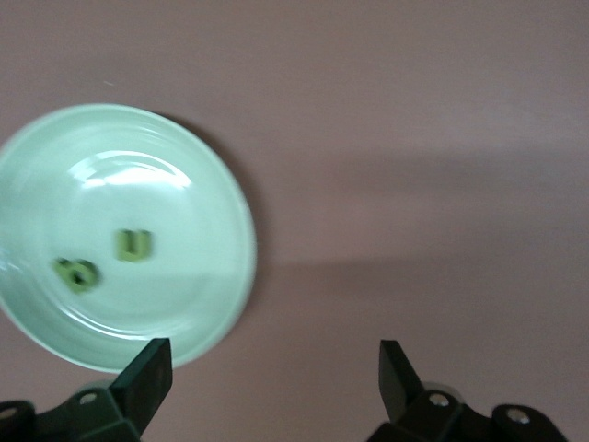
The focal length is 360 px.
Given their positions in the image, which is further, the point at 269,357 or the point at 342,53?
the point at 269,357

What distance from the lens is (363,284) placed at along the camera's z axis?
28.8cm

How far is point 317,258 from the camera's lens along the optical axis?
0.930 feet

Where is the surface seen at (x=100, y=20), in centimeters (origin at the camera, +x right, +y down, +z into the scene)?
(-14.0, -14.6, 25.2)

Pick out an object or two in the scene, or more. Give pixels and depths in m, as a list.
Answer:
- green plate (184,156): 0.256 m

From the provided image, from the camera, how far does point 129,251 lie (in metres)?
0.27

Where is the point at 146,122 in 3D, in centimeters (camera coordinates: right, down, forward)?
(-10.4, -7.1, 24.5)

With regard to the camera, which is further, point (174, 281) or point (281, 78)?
point (174, 281)

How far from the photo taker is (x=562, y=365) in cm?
30.3

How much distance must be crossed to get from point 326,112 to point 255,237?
108mm

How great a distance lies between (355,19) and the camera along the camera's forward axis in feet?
0.83

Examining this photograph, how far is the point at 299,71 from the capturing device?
259 mm

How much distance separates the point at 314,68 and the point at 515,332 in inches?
10.60

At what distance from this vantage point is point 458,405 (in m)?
0.10

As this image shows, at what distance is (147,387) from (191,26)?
0.24 m

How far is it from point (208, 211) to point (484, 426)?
218 mm

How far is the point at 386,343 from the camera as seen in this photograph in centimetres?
14.4
